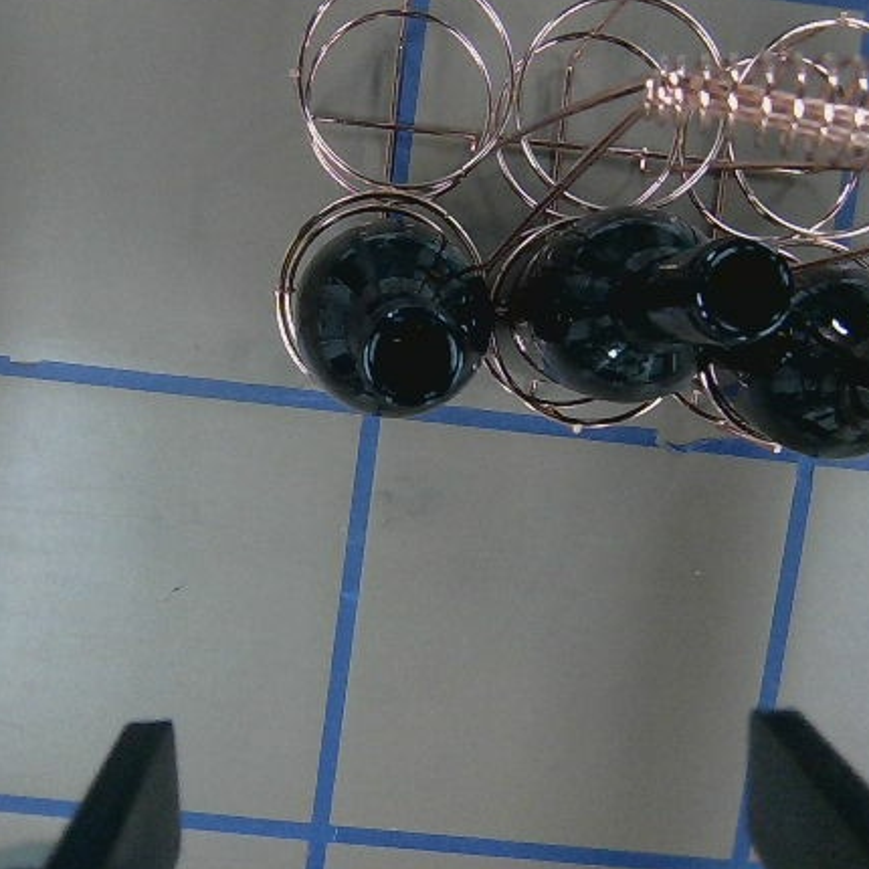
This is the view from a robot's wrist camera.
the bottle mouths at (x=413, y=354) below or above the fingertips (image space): Above.
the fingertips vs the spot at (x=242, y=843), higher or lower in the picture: Higher.
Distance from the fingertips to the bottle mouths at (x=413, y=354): 0.10 m.
